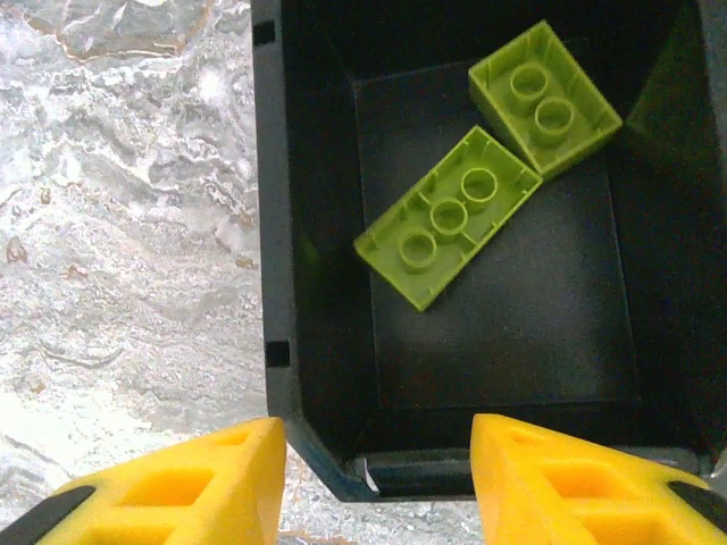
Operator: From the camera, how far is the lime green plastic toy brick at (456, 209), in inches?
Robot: About 6.4 inches.
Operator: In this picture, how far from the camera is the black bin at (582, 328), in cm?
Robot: 16.9 centimetres or so.
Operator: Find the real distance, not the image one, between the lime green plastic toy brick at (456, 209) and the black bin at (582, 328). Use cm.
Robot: approx 6.7 centimetres
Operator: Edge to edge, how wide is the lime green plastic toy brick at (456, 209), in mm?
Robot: My estimate is 32 millimetres.
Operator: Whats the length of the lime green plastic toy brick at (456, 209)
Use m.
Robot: That's around 0.063 metres.
